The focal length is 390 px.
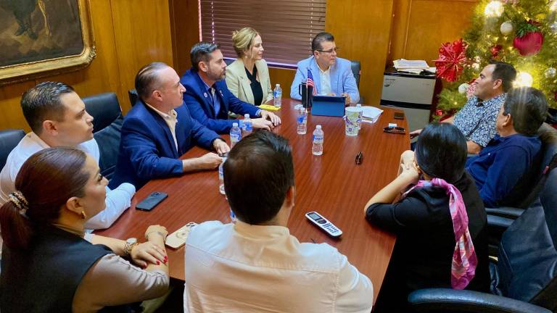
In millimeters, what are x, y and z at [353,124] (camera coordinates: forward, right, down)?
(2436, 474, -204)

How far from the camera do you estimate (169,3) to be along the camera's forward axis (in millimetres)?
4770

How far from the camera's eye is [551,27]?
293 cm

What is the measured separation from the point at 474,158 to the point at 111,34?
311 centimetres

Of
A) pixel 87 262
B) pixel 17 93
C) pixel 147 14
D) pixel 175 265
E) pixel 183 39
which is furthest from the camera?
pixel 183 39

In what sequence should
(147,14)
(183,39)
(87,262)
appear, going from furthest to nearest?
(183,39) > (147,14) > (87,262)

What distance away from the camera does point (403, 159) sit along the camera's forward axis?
5.59 feet

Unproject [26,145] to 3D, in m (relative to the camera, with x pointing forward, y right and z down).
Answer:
(1.54, -1.00, -0.04)

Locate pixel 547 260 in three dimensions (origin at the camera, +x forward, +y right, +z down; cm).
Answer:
(128, 89, 35)

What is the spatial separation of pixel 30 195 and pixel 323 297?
2.61 feet

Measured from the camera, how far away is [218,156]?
6.46 feet

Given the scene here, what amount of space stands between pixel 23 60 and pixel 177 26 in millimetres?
2441

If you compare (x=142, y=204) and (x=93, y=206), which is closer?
(x=93, y=206)

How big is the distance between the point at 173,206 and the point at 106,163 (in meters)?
1.11

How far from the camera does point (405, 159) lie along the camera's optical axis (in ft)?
5.50

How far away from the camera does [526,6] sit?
3.06 metres

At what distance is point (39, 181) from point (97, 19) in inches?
109

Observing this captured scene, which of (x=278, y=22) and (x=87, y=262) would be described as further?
(x=278, y=22)

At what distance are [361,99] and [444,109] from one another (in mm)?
892

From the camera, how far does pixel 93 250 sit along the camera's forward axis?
104 centimetres

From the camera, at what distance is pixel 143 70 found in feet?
6.50

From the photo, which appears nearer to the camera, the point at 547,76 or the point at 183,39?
the point at 547,76

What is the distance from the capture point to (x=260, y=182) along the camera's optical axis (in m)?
0.85
